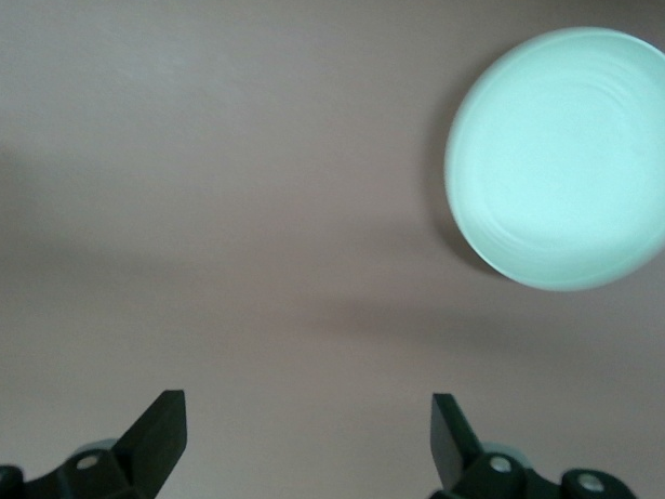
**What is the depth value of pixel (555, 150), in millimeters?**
385 mm

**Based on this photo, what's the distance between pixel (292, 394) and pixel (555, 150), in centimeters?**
36 cm

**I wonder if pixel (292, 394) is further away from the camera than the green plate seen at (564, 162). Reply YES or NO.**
YES

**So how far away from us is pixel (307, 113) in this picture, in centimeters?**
39 cm

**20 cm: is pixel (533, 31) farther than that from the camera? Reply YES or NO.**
YES

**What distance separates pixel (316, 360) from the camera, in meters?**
0.45 m

